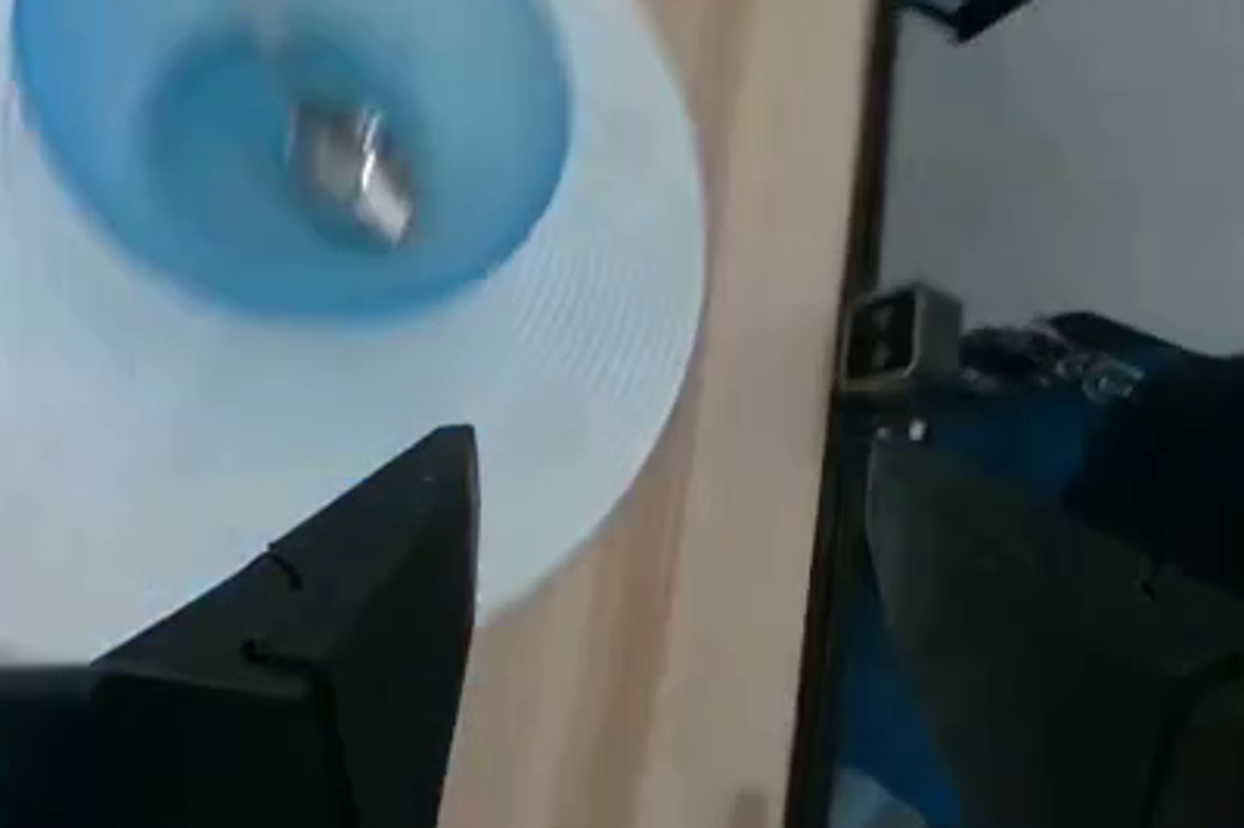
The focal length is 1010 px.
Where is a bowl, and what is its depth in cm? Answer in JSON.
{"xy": [156, 94], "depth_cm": 36.0}
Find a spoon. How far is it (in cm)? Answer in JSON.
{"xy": [349, 169], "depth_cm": 38.2}
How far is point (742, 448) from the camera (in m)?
0.433
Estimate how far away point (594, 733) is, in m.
0.368
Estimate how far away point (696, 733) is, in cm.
38.6
